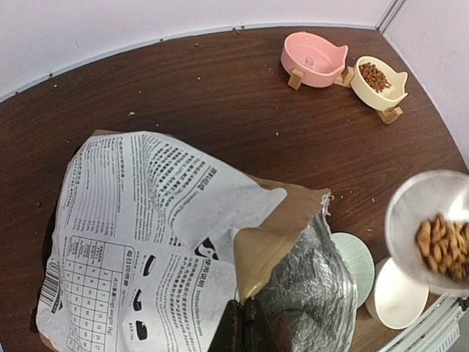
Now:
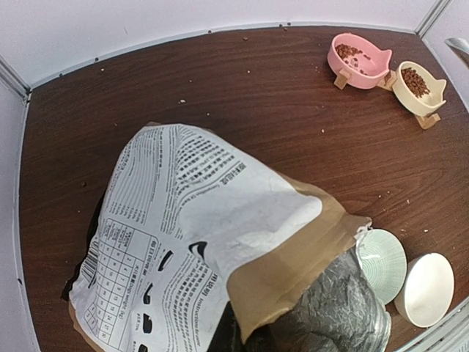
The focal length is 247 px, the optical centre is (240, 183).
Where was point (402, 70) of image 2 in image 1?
[360, 66]
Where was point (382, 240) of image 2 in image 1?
[346, 243]
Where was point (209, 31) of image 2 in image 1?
[161, 40]
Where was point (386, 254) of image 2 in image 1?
[351, 257]
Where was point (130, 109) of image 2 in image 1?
[81, 125]
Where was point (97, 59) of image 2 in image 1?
[51, 74]
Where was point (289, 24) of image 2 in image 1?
[242, 27]
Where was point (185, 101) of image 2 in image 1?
[135, 113]
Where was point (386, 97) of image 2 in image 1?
[345, 95]
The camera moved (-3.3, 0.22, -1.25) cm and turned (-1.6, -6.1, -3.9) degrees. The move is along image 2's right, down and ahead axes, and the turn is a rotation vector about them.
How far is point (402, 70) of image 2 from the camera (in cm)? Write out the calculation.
In image 1: (360, 66)
Lens distortion: too large to triangulate
Depth by eye ≈ 43.0 cm
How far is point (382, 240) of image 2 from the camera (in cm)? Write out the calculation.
In image 1: (346, 243)
Lens distortion: too large to triangulate
Depth by eye ≈ 30.7 cm
